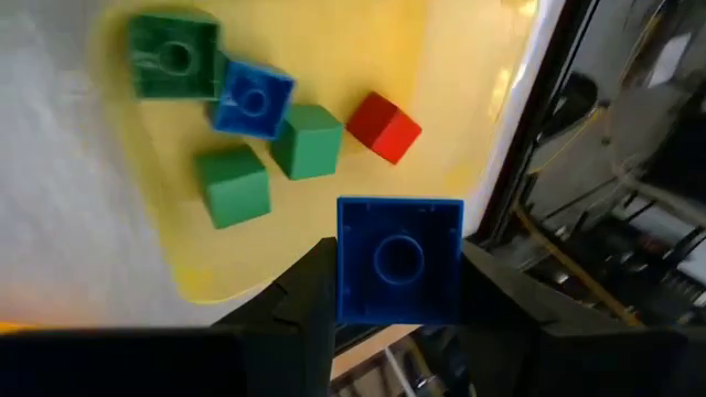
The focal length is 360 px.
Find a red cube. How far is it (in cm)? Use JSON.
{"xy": [381, 126], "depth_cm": 21.3}
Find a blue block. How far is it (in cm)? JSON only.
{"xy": [398, 232], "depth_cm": 9.0}
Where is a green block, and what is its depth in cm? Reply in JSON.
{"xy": [305, 149], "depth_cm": 18.8}
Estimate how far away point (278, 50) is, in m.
0.185
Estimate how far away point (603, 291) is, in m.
1.889
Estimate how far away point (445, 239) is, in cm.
9.0
